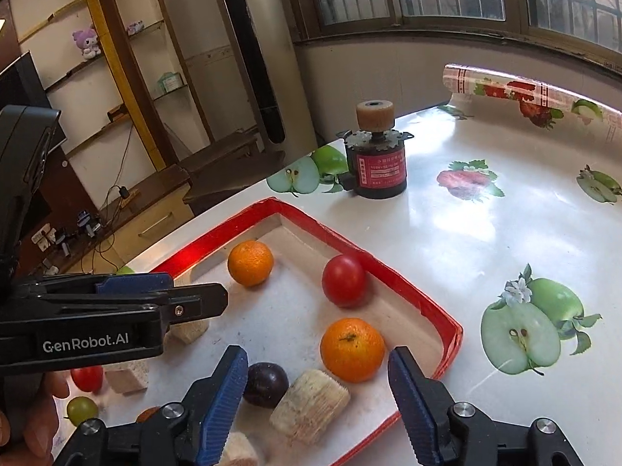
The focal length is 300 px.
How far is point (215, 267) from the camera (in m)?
0.260
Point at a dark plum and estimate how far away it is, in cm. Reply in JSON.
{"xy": [268, 382], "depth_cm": 15.2}
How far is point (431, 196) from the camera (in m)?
0.271
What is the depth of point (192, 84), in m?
1.454
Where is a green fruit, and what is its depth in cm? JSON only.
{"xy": [520, 340], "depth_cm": 15.4}
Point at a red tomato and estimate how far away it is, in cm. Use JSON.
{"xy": [344, 278], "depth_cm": 18.4}
